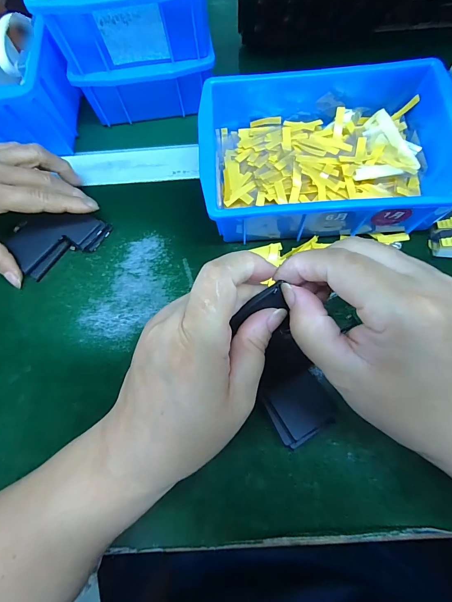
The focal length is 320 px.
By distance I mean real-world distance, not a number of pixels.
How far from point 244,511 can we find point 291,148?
28.9 cm

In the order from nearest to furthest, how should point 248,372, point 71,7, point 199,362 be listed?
point 199,362 → point 248,372 → point 71,7

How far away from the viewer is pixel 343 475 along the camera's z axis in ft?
0.776

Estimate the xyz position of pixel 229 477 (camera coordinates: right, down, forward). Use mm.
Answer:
(3, 124, 238)

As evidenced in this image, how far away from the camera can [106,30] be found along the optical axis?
241 millimetres

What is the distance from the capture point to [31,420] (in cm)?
25.6

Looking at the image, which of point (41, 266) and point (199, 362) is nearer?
point (199, 362)

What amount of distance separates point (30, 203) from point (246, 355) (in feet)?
0.687

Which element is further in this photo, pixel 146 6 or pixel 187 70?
pixel 187 70

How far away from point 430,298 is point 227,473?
0.185 metres

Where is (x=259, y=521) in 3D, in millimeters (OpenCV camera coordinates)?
(23, 152, 235)

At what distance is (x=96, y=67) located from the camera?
0.873ft

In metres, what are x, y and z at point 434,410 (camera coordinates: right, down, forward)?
(0.084, 0.043, 0.132)

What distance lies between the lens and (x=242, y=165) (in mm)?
285

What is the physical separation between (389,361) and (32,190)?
0.269 m

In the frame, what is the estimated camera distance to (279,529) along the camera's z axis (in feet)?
0.766

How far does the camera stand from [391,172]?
26.5 centimetres

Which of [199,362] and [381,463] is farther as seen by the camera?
[381,463]

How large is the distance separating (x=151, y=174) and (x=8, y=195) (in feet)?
0.413

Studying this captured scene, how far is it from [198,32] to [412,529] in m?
0.402

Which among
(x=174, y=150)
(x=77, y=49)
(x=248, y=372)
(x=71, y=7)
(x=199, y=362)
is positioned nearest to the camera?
(x=199, y=362)

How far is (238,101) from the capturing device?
11.50 inches

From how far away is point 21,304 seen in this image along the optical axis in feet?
0.934
